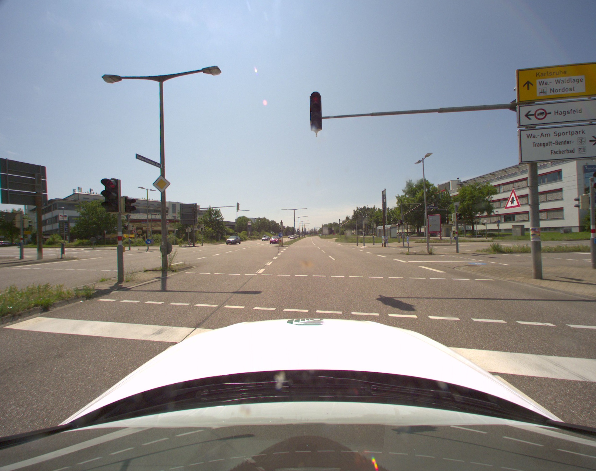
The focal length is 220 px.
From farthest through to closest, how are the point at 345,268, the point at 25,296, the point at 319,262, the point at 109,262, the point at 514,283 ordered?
1. the point at 109,262
2. the point at 319,262
3. the point at 345,268
4. the point at 514,283
5. the point at 25,296

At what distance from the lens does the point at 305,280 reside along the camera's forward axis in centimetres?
767

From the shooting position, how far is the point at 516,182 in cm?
4475

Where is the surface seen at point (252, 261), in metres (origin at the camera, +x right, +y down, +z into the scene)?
(-3.03, 1.62, 13.53)

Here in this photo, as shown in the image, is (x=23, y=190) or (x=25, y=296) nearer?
(x=25, y=296)

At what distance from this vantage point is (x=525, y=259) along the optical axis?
1155 centimetres

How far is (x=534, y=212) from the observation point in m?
41.7

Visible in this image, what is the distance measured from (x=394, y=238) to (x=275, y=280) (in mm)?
44738

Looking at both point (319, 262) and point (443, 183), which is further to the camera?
point (443, 183)

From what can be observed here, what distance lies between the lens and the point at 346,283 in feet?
23.1

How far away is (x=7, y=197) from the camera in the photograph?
1480 cm

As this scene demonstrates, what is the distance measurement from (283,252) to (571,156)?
1708 cm

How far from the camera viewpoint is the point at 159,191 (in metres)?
10.2

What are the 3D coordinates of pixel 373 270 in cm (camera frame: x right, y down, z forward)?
(300, 151, 939)

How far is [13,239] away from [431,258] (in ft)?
330

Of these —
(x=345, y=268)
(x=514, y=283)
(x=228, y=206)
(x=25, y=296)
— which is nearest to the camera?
(x=25, y=296)

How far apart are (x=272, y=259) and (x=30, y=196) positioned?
1777 cm

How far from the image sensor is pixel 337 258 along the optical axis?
14.5 m

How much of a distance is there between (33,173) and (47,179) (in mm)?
764

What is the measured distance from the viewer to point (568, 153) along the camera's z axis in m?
6.98

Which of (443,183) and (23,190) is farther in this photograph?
(443,183)

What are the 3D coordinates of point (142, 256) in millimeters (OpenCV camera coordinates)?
(-12782, 1758, 17873)

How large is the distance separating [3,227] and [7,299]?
92456 mm
